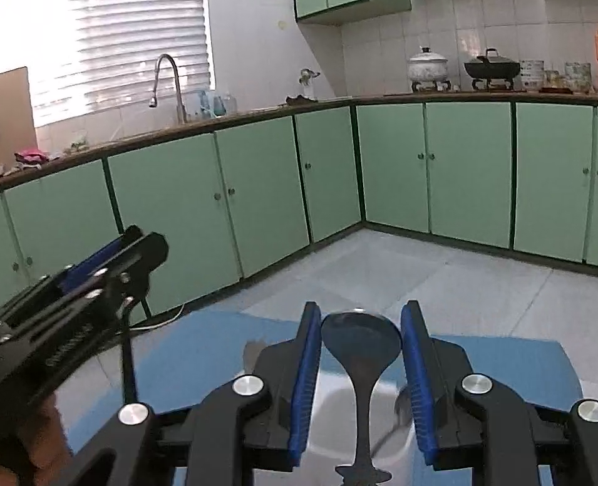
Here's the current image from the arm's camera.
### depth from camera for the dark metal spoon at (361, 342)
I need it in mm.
110 millimeters.

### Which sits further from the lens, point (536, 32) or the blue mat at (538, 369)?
Point (536, 32).

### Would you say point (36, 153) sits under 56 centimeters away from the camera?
No.

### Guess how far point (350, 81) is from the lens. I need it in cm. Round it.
269 centimeters.

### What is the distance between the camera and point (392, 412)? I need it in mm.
255 millimeters.

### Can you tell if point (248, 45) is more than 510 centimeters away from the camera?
No.

